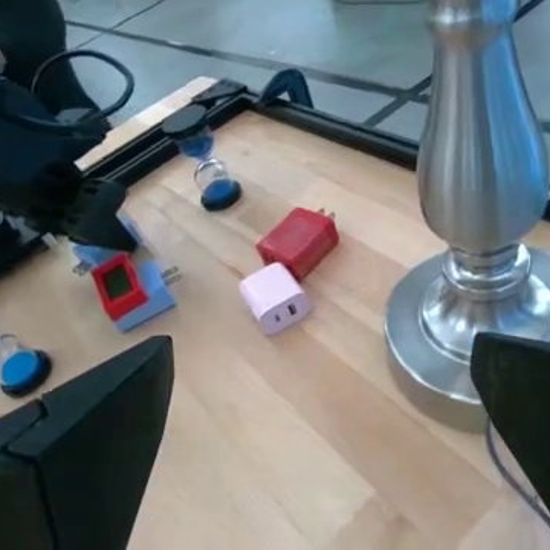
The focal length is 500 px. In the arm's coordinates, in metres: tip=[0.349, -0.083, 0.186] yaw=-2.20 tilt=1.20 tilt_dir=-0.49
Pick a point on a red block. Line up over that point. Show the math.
Red block: at (300, 242)
Spot straight below the gripper: below the picture
Gap right in the picture ≈ -0.053 m
Gap up in the picture ≈ 0.251 m
Picture right, in the arm's axes = (cos(yaw), sin(yaw)) = (cos(-2.20), sin(-2.20)) = (-0.589, -0.808)
Picture up, in the arm's axes = (-sin(yaw), cos(yaw)) = (0.808, -0.589)
Move = gap right × picture right + gap up × picture up = -0.053 × (-0.589, -0.808) + 0.251 × (0.808, -0.589) = (0.234, -0.105) m
New position = tip + move = (0.349, -0.083) + (0.234, -0.105) = (0.583, -0.188) m
Length of the move = √(0.234² + (-0.105)²) = 0.256 m
Lined up already (within 0.02 m)? 0.256 ≥ 0.02, so no
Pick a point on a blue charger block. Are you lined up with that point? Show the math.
Blue charger block: at (159, 303)
Spot straight below the gripper: below the picture
Gap right in the picture ≈ -0.185 m
Gap up in the picture ≈ 0.230 m
Picture right, in the arm's axes = (cos(yaw), sin(yaw)) = (cos(-2.20), sin(-2.20)) = (-0.589, -0.808)
Picture up, in the arm's axes = (-sin(yaw), cos(yaw)) = (0.808, -0.589)
Move = gap right × picture right + gap up × picture up = -0.185 × (-0.589, -0.808) + 0.230 × (0.808, -0.589) = (0.295, 0.014) m
New position = tip + move = (0.349, -0.083) + (0.295, 0.014) = (0.644, -0.069) m
Length of the move = √(0.295² + 0.014²) = 0.295 m
Lined up (within 0.02 m)? 0.295 ≥ 0.02, so no
